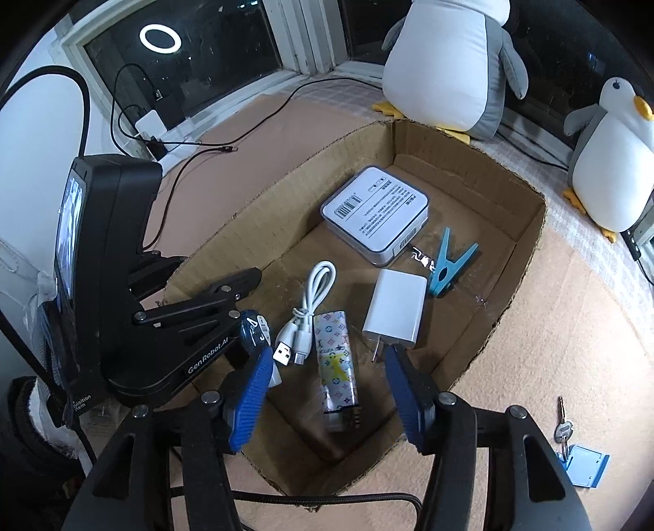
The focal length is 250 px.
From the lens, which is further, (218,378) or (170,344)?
(218,378)

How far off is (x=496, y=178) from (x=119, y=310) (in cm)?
26.1

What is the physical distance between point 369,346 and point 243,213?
131 mm

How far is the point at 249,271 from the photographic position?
0.631ft

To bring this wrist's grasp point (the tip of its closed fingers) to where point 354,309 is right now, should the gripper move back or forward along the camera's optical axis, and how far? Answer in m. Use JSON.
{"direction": "forward", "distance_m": 0.058}

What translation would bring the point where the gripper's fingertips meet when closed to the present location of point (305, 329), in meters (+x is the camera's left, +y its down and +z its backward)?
(0.017, -0.005, -0.040)

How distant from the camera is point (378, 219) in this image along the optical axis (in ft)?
0.609

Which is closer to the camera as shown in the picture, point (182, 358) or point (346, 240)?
point (182, 358)

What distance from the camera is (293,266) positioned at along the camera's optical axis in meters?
0.214

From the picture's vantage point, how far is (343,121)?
1.016ft

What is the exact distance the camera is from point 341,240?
21.8 centimetres

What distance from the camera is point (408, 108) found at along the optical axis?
0.267 m

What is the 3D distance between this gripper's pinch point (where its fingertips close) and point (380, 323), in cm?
4.3

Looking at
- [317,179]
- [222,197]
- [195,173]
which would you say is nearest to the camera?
[317,179]

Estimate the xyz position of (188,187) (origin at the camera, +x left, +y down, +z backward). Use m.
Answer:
(0.205, -0.141, -0.309)

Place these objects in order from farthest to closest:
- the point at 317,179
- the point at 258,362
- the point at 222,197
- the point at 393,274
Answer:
the point at 222,197
the point at 317,179
the point at 393,274
the point at 258,362

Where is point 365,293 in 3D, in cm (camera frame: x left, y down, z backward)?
(-2.8, 0.8, -19.2)

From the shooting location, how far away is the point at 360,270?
0.661ft

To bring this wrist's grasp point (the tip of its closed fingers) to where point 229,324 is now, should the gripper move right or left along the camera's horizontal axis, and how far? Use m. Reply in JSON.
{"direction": "left", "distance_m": 0.057}

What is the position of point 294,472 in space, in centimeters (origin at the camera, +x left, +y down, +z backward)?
(1.9, 10.5, -11.1)

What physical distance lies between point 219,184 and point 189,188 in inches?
2.29

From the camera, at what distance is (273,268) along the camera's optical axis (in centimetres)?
21.4

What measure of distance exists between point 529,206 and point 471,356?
0.141 m

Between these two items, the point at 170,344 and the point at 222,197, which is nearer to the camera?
the point at 170,344

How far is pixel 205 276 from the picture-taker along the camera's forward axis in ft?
0.580

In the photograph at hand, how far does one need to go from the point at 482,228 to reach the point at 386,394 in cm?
16.6

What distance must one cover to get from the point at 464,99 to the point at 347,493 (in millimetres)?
409
